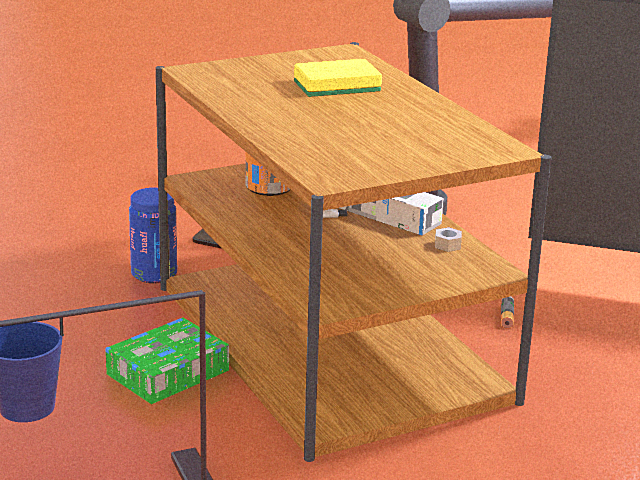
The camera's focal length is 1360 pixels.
Depth to the jar located at (149, 235), please. Report lengths in m. No need to be exact. Reply in plain English. It's roughly 1.9 m from the lens.
I want to know how far the sponge located at (337, 77) is from the camera. Report lengths in m. No need to be exact. Reply in plain English. 1.7 m, roughly.
Between the jar located at (149, 235) and the battery located at (507, 312), how far is it? Report lengths in m. No need to be exact. Reply in plain English. Around 0.5 m, point to point.
Distance of the spot at pixel (197, 278) from the lens? Report lengths in m. No need to be exact. Reply in plain English. Close to 2.0 m.
If I'm looking through this camera, how far away is the nut located at (448, 239)? Report lengths in m. No need to be exact. Reply in plain English. Approximately 1.7 m.
Camera distance of the battery located at (507, 312)? Report lengths in m. No need to be exact. Reply in plain English. Somewhere near 1.9 m.
